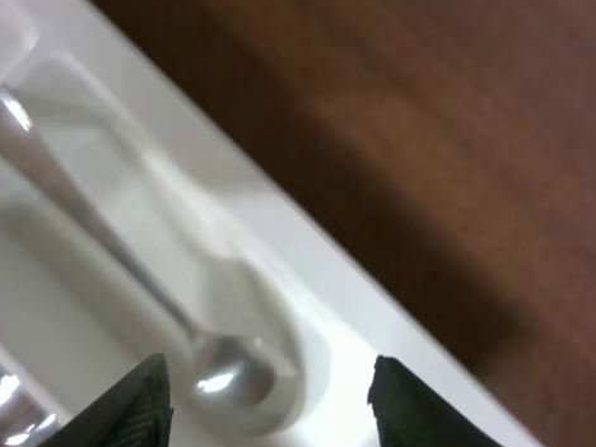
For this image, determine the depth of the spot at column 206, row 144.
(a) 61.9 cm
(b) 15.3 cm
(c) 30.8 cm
(b) 15.3 cm
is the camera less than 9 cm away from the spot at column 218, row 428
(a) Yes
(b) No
(b) No
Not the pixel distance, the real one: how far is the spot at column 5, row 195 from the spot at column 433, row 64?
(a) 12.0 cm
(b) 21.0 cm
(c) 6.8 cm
(b) 21.0 cm
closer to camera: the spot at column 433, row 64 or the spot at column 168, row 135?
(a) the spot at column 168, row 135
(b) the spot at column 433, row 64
(a) the spot at column 168, row 135
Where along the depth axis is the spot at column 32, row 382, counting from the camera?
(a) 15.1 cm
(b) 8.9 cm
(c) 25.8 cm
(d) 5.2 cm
(a) 15.1 cm
